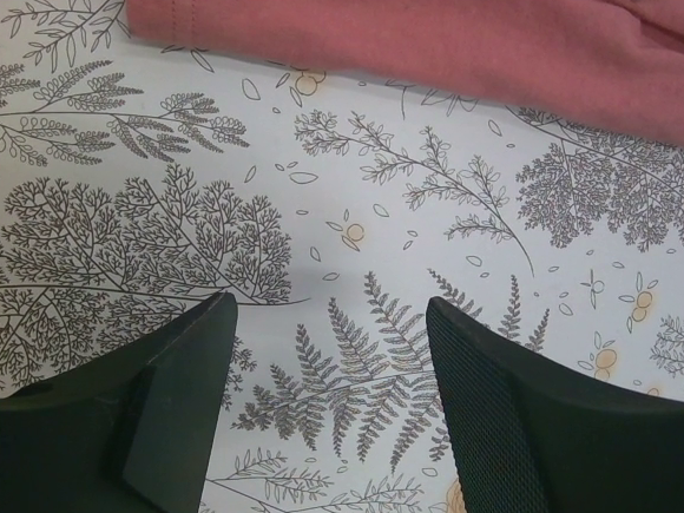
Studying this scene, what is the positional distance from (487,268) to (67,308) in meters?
0.178

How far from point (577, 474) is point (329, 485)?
183mm

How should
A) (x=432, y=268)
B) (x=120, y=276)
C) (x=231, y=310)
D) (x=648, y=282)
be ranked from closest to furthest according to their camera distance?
(x=231, y=310), (x=120, y=276), (x=432, y=268), (x=648, y=282)

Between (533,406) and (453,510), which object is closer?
(533,406)

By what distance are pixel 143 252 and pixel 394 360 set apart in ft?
0.387

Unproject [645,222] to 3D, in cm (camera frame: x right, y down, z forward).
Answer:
(15.2, -1.7, 23.2)

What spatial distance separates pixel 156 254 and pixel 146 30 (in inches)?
3.14

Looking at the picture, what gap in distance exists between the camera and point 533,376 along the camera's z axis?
0.275 ft

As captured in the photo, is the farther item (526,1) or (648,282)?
(648,282)

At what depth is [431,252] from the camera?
207mm

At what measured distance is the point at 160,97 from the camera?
0.547 ft

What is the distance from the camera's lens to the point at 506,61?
0.582ft

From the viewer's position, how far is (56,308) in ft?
0.566

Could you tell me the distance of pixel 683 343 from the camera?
0.256 metres

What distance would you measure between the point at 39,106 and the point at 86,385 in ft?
0.416

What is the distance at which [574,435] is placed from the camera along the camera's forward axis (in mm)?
58

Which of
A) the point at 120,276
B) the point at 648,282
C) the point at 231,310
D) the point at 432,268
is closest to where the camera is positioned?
the point at 231,310

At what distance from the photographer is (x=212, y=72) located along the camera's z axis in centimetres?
16.9

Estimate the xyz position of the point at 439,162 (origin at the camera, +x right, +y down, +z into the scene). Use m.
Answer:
(0.042, -0.040, 0.199)

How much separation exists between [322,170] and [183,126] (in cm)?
5.6

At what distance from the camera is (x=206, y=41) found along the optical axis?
156mm

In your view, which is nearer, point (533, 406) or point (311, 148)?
point (533, 406)

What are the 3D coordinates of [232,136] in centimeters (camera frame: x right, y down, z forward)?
(-4.2, -4.6, 17.6)
